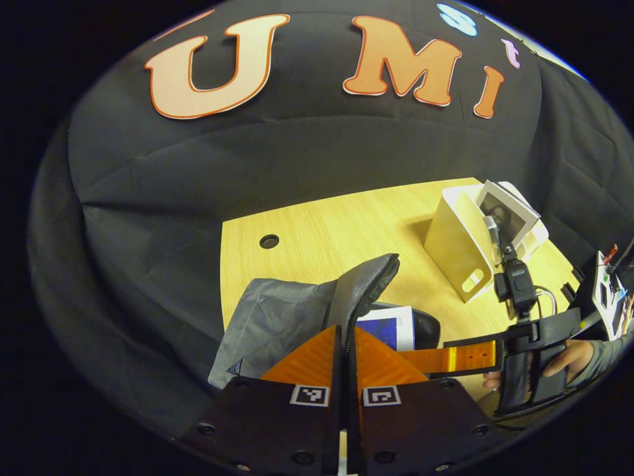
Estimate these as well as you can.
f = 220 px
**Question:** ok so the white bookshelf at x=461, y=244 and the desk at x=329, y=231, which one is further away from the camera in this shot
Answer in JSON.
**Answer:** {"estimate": "desk"}

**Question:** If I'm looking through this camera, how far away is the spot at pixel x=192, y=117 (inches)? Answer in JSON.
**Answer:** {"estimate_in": 14.0}

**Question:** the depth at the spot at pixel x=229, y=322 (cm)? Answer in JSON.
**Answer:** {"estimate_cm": 39.0}

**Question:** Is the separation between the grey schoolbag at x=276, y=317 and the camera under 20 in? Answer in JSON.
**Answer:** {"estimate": true}

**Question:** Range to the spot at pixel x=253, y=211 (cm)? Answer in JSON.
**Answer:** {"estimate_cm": 67.1}

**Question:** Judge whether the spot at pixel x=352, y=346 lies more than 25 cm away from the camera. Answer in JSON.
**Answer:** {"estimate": false}

